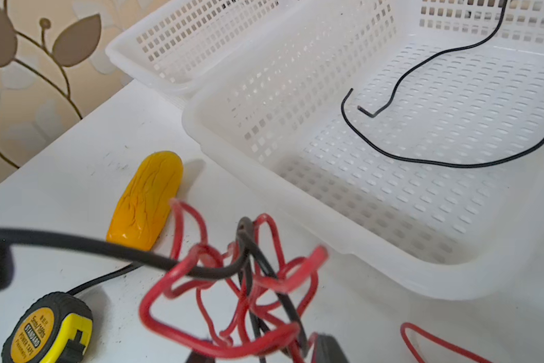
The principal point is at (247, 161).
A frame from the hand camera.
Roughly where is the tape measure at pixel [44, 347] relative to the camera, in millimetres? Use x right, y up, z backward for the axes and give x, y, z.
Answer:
(-174, -139, -273)
